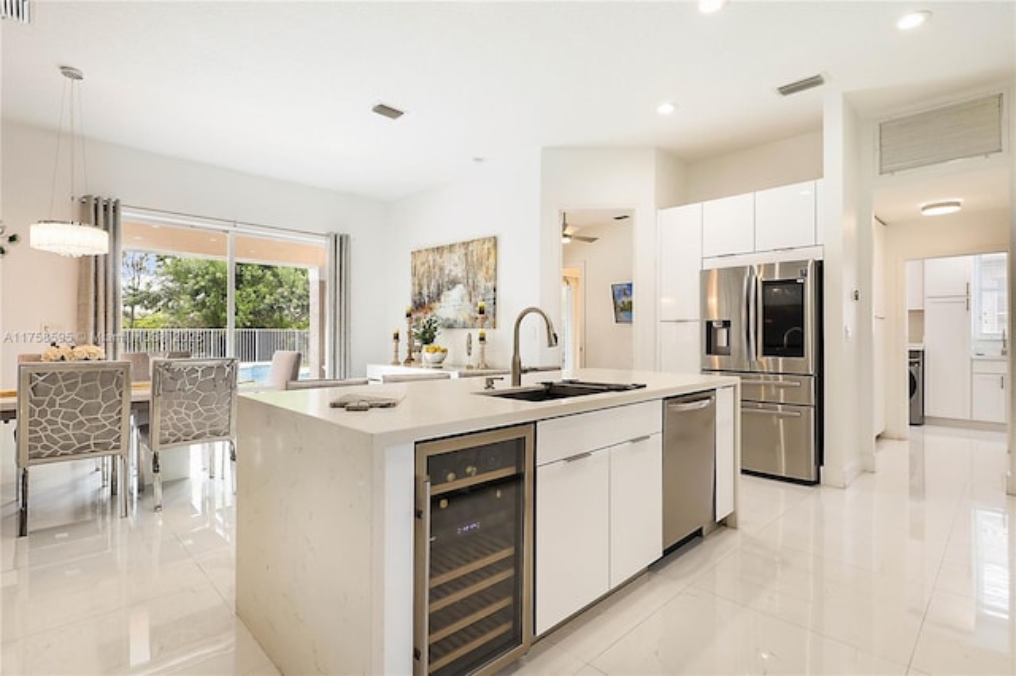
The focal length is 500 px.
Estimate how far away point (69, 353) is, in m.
3.12
